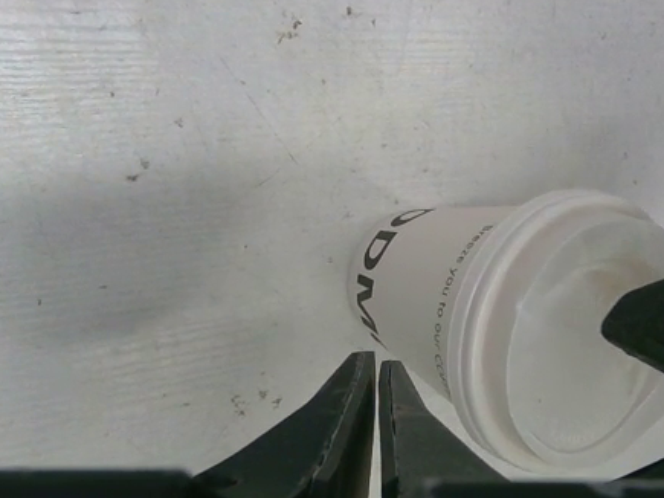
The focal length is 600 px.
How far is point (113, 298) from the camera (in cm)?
21.9
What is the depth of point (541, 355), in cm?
16.8
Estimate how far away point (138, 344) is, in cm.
22.7
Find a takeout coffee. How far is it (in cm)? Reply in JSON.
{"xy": [524, 332], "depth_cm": 16.4}
